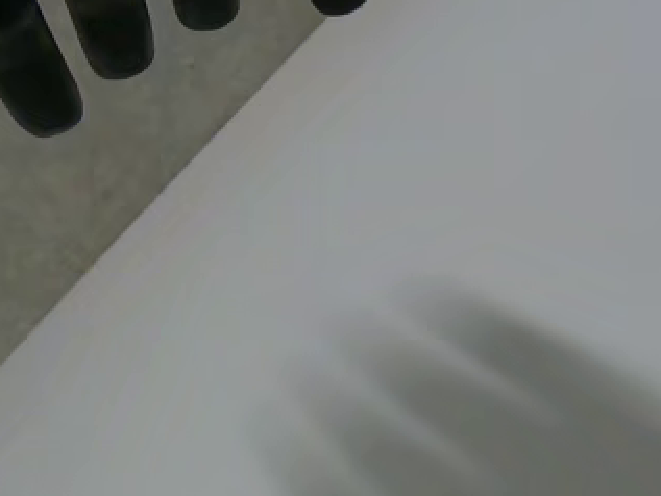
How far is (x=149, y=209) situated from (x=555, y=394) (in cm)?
48.8

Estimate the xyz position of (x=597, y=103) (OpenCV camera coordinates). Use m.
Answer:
(0.100, -0.054, 0.307)

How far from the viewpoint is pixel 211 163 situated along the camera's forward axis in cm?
62.2

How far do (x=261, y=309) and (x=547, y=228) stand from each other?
15.6 cm

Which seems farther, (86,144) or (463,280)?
(86,144)

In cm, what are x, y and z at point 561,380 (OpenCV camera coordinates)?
(6.4, 3.7, 22.1)

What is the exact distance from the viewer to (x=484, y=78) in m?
0.391

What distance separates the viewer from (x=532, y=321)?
9.69 inches

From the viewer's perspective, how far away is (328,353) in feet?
1.038

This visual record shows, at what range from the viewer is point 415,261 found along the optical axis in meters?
0.319

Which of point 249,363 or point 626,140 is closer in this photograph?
point 626,140

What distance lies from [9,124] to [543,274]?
1.573ft

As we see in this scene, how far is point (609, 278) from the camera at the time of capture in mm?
236

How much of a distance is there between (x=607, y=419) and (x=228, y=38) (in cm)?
53.0

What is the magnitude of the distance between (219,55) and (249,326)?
0.344 meters

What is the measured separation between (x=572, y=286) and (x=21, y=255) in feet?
1.641

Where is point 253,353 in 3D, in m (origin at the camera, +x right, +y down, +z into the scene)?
(-0.034, 0.047, 0.360)

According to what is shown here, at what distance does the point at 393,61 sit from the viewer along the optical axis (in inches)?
19.60

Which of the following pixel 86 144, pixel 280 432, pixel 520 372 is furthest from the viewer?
pixel 86 144

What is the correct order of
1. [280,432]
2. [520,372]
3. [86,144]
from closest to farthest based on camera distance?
[520,372], [280,432], [86,144]

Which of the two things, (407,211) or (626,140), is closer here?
(626,140)

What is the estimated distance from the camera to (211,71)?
26.22 inches

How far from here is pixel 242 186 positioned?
53.0 cm
